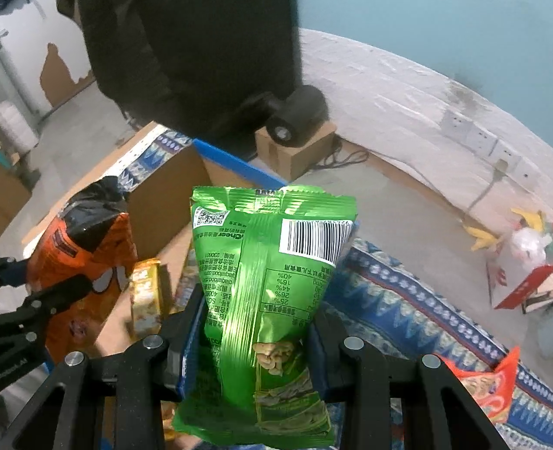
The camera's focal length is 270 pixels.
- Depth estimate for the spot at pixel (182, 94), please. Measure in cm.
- Roughly 57.6 cm
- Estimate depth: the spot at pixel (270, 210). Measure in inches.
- Roughly 4.4 in
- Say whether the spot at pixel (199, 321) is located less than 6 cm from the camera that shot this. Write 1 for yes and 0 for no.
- 0
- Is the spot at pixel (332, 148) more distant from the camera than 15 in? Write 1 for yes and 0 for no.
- 1
